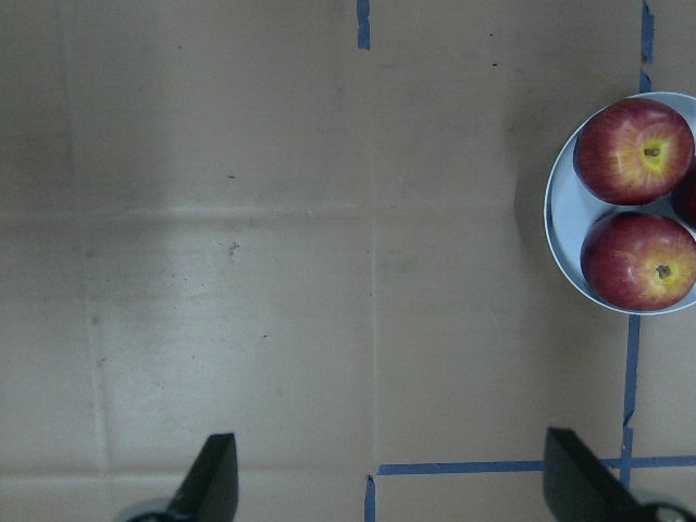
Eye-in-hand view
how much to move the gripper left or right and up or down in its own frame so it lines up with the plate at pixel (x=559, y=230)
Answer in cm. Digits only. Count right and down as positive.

+16.6, -5.4

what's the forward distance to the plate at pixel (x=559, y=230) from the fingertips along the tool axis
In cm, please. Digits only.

28.1

